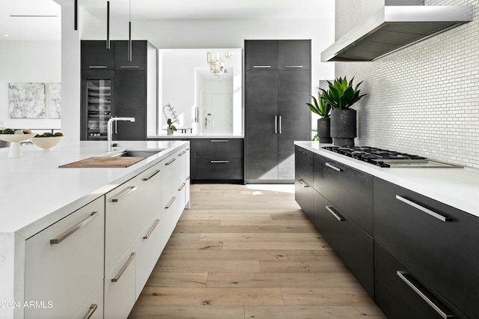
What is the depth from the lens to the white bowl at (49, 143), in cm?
221.7
